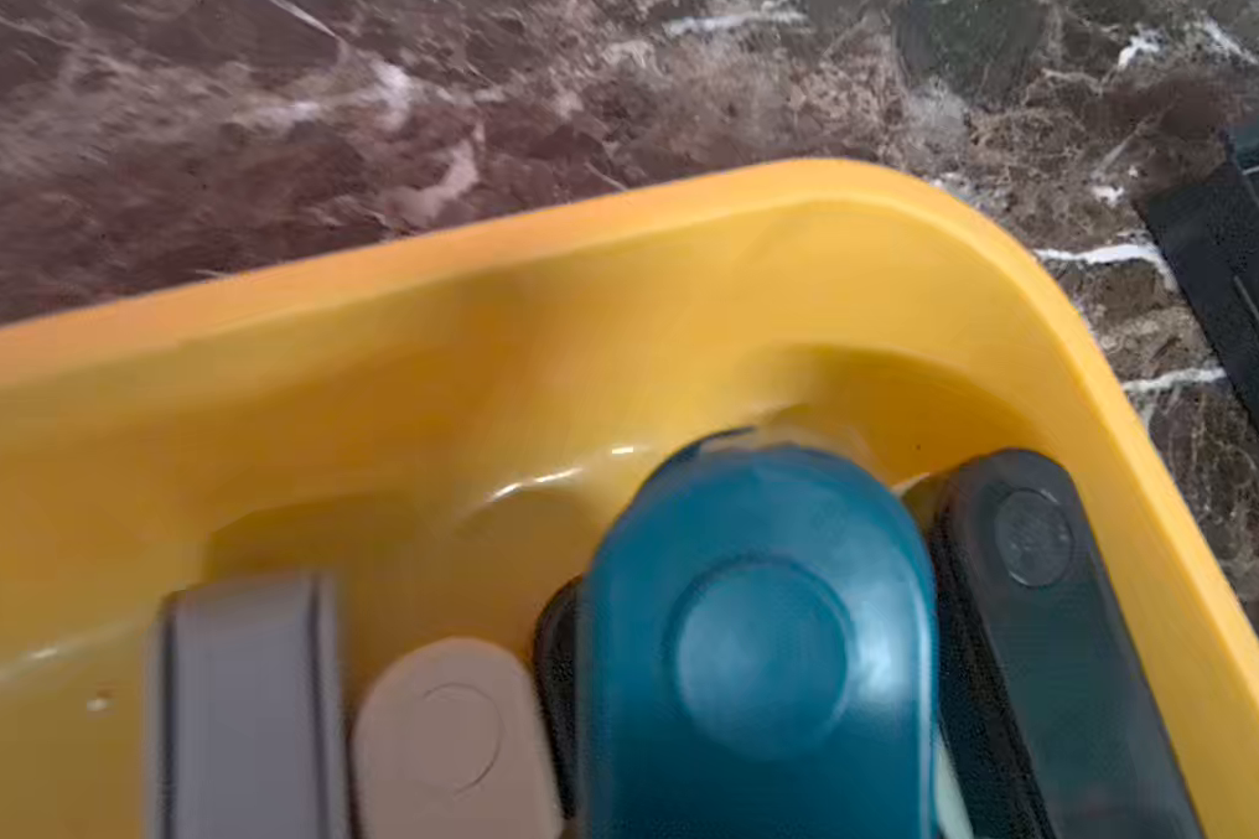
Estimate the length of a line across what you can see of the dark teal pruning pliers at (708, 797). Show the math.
Physical size ≈ 3.1 cm
Opposite edges: (578, 798), (934, 797)
Size in pixels = √((934 - 578)² + (798 - 797)²) = 356 px
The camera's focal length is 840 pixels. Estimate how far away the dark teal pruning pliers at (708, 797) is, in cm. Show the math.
Distance = focal length · physical size / size in pixels = 840 · 3.1 / 356 = 7.3 cm
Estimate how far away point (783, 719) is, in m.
0.071
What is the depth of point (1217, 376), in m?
0.272
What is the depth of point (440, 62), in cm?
22.0
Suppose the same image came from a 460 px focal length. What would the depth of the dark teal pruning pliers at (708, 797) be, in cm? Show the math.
Distance = focal length · physical size / size in pixels = 460 · 3.1 / 356 = 4.0 cm
